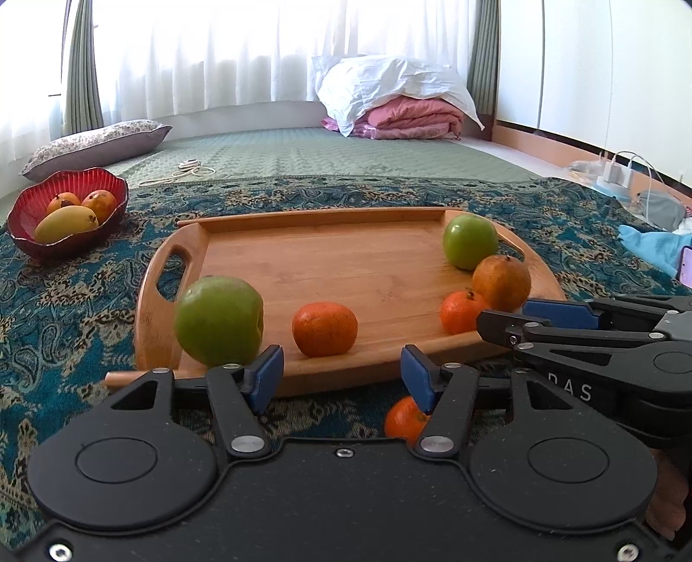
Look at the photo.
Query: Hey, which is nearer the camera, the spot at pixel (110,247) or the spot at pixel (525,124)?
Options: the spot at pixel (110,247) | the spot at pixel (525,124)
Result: the spot at pixel (110,247)
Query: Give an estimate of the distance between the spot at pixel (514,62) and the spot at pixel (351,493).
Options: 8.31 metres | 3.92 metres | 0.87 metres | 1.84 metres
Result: 1.84 metres
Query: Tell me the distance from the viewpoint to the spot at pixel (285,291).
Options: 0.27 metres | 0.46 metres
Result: 0.27 metres
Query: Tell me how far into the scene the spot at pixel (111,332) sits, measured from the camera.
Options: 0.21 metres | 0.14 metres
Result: 0.21 metres
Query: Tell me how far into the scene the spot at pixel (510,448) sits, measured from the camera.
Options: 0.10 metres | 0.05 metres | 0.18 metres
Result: 0.05 metres
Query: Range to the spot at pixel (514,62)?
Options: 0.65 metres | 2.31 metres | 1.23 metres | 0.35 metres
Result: 1.23 metres
